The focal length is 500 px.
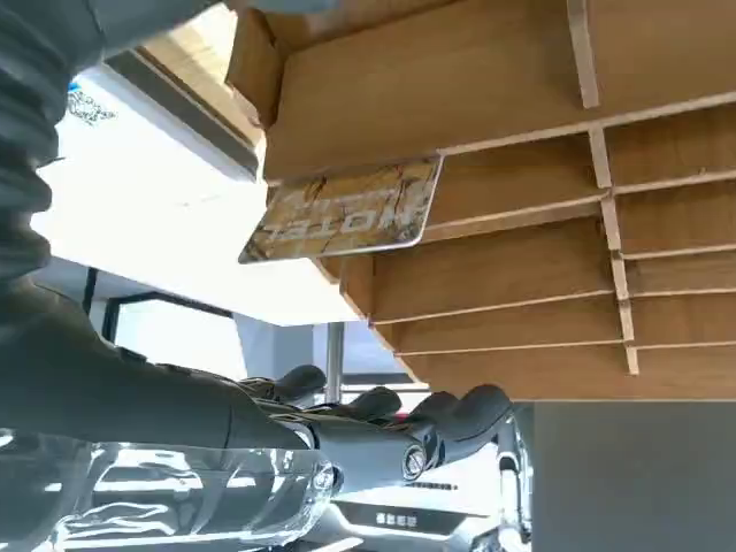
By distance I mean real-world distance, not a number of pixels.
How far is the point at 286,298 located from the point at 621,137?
0.507 metres

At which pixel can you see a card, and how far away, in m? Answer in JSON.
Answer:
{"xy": [346, 212], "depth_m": 0.133}

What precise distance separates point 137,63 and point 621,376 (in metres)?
0.244

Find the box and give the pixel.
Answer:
(703, 115)

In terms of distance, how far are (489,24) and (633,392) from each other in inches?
6.09

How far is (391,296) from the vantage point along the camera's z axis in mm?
213

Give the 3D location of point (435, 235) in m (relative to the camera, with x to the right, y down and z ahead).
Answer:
(0.026, -0.016, 0.192)

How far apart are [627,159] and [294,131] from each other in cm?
10.0

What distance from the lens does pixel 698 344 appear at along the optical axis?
172 mm

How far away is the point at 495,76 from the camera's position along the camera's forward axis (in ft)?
0.438

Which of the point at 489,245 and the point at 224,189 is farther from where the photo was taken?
the point at 224,189

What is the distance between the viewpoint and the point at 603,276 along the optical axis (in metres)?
0.168

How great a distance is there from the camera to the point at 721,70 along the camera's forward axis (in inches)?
4.16

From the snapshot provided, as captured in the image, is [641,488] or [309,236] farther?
[641,488]

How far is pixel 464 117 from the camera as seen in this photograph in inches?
5.25

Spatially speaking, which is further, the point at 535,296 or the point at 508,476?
the point at 508,476

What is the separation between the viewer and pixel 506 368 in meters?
0.229

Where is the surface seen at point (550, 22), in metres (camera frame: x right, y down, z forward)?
(0.049, -0.068, 0.131)

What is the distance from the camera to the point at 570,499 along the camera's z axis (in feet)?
0.966
